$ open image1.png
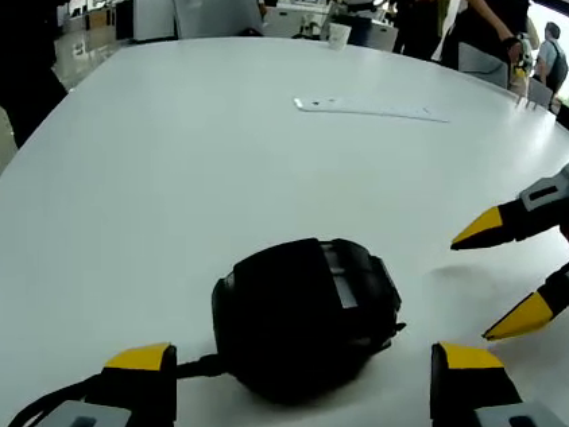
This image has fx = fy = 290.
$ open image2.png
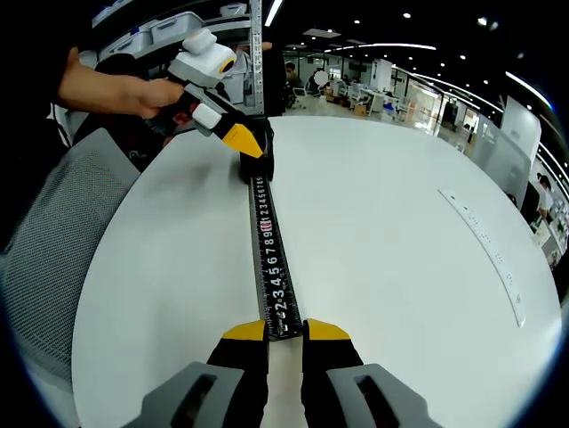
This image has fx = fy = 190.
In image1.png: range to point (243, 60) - 61.4 cm
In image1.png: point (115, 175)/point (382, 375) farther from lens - point (115, 175)
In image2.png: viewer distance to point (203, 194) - 24.2 cm
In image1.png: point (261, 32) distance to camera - 103.9 cm
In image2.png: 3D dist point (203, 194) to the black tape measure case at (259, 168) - 8.7 cm
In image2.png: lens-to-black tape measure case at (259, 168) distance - 23.4 cm
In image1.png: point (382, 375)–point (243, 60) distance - 67.9 cm
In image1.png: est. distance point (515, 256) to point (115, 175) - 45.4 cm
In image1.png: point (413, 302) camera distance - 19.5 cm
